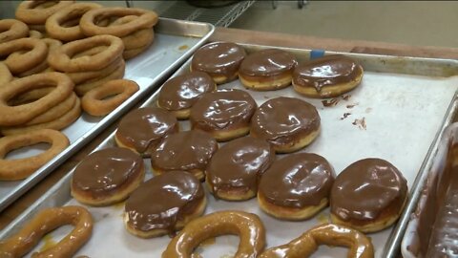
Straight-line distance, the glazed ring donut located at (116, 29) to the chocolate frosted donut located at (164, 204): 40.2 cm.
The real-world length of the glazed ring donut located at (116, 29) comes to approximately 11.7 cm.
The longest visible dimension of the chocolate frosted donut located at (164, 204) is 9.3 cm.
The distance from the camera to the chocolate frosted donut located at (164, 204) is 88.0 cm.
